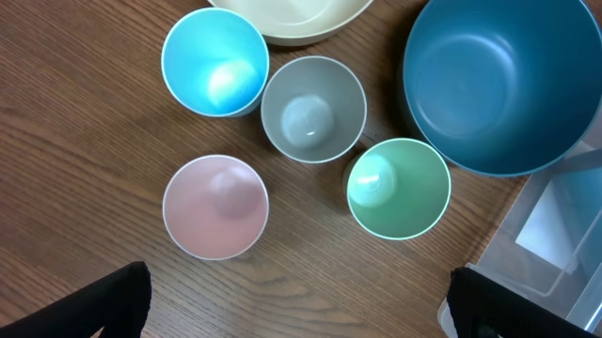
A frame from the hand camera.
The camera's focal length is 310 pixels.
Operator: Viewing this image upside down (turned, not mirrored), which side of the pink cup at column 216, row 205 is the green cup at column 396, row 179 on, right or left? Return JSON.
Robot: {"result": "left"}
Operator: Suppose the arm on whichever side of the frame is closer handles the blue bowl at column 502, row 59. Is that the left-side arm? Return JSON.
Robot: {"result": "no"}
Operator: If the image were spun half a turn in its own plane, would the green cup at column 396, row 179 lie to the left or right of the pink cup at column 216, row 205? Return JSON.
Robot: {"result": "left"}
